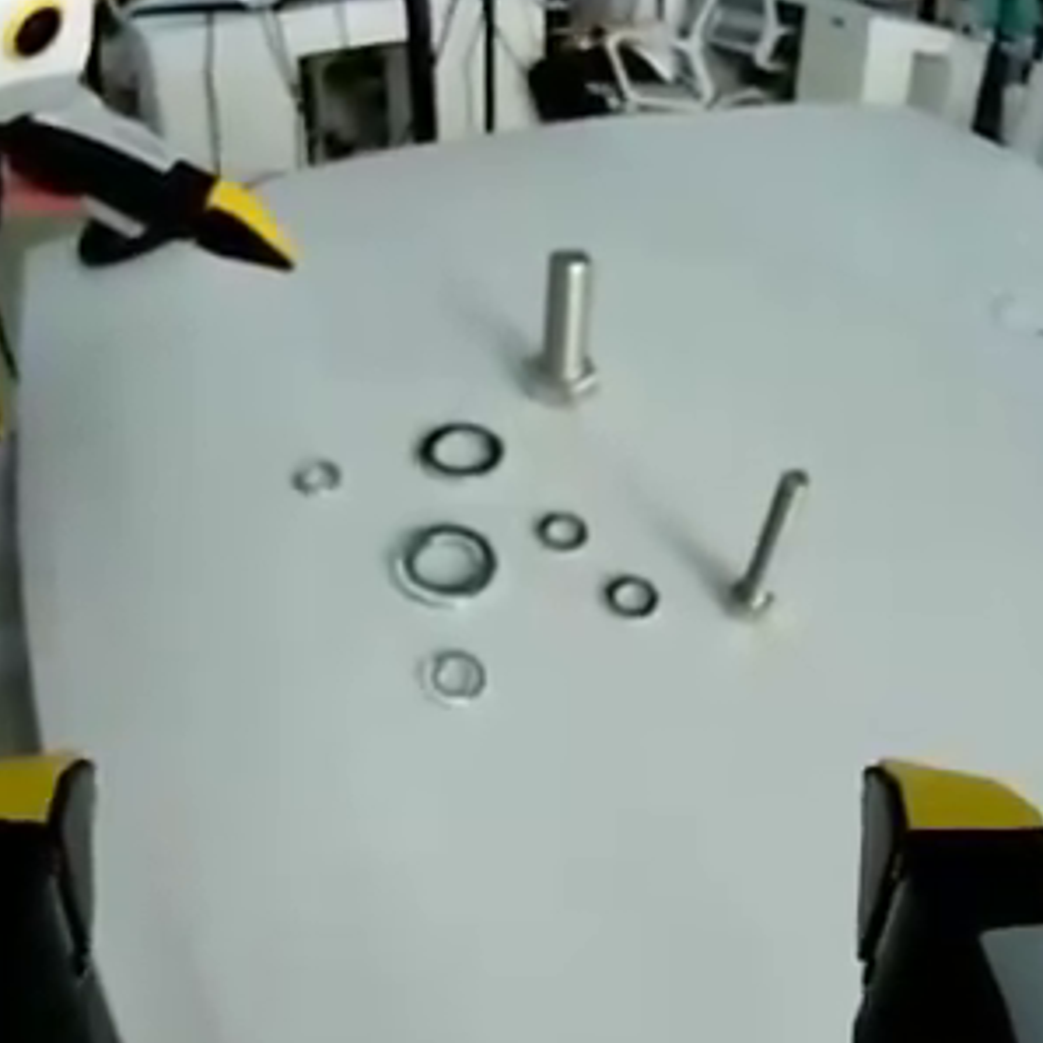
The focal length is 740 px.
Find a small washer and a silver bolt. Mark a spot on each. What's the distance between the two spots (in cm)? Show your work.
Small washer: pixel (460, 449), depth ≈ 31.0 cm
Silver bolt: pixel (561, 372), depth ≈ 32.5 cm
Gap in the image plane ≈ 5.7 cm
Depth gap = 32.5 − 31.0 = 1.5 cm
Total distance = √(gap in the image plane² + depth gap²) = √(5.7² + 1.5²) = 5.9 cm
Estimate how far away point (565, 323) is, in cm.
31.4
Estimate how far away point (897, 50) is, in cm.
239.6
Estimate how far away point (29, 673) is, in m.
0.23
